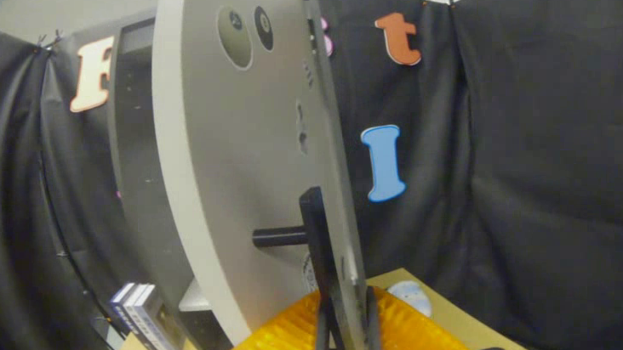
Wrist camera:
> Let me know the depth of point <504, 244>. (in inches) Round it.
36
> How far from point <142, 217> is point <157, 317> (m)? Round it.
0.46
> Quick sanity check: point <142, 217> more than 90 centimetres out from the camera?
no
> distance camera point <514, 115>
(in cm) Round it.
82
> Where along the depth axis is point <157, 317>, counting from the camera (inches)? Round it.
25
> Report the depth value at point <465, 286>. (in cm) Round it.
113
